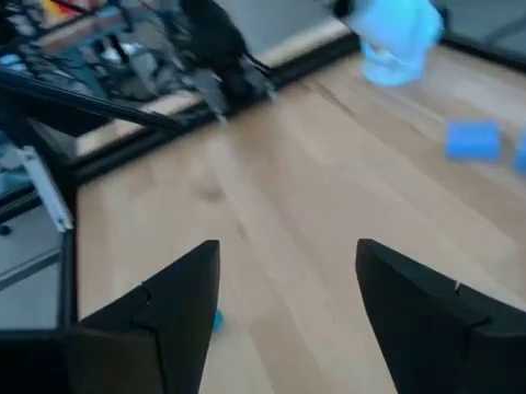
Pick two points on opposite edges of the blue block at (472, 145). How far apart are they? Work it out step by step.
True size ≈ 4.8 cm
Edge pixels: (472, 122), (472, 159)
Apparent size = 159 - 122 = 37 px
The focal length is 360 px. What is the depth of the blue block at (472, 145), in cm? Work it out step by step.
Depth = focal length * true size / apparent size = 360 * 4.8 / 37 = 46.7 cm
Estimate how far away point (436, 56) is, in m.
0.628
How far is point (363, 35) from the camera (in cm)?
55.7
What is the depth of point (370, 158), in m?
0.497
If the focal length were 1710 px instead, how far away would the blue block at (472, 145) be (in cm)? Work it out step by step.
Depth = focal length * true size / apparent size = 1710 * 4.8 / 37 = 221.8 cm
